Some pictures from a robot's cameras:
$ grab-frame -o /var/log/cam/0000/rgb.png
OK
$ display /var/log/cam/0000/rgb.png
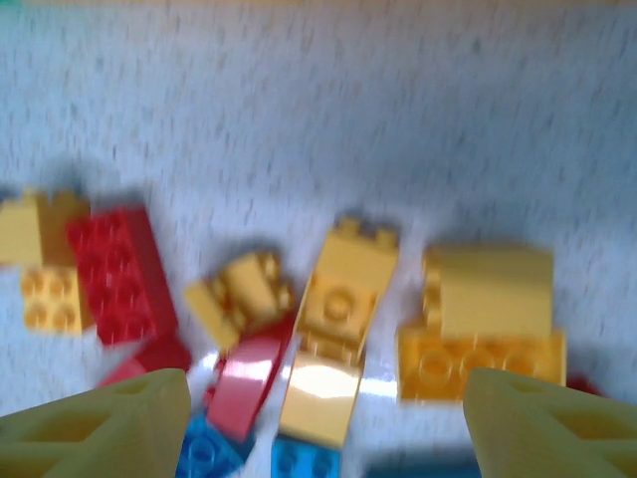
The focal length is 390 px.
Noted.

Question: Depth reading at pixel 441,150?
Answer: 6.5 inches

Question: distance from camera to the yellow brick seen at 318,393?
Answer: 6.9 inches

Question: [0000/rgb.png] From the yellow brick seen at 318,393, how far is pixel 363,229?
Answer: 3.0 inches

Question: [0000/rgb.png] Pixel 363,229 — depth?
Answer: 6.9 inches

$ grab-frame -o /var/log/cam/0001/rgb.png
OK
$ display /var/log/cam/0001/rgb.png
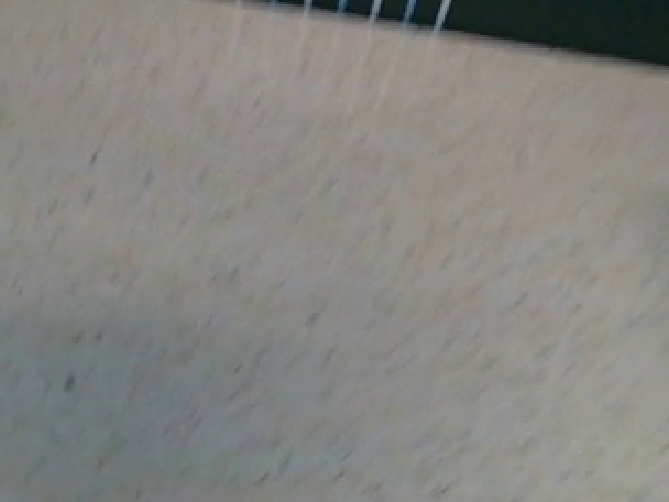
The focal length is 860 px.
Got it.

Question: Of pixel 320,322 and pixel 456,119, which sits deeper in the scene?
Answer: pixel 456,119

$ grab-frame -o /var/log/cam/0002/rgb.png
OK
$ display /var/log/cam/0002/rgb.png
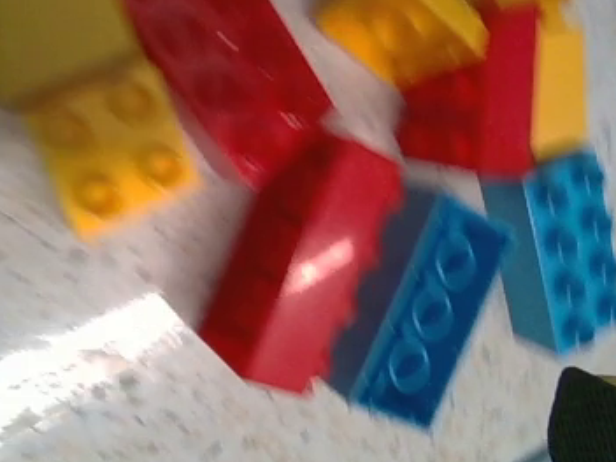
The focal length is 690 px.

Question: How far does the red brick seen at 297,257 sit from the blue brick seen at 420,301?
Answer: 1.9 inches

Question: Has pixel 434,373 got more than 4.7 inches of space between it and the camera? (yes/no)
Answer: yes

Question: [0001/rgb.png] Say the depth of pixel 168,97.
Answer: 15.9 inches

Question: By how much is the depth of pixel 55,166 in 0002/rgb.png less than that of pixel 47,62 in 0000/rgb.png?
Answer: 1.9 inches

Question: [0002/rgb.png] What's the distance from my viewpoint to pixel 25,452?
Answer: 6.8 inches

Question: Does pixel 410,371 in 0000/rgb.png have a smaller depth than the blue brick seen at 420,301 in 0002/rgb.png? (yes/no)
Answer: yes

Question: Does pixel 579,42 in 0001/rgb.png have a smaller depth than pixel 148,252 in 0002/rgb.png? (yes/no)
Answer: no

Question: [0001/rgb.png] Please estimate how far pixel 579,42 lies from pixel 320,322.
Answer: 10.0 inches

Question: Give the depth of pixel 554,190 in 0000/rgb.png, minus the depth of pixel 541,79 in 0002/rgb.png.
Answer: -2.2 inches

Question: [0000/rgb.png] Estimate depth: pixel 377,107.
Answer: 6.6 inches

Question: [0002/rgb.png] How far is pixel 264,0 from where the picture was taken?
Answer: 6.2 inches

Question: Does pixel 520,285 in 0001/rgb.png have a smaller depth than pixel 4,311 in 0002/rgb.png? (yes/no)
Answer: no

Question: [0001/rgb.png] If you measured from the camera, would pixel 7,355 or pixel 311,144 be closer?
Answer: pixel 7,355

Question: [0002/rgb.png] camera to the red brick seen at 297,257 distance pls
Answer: 6.5 inches

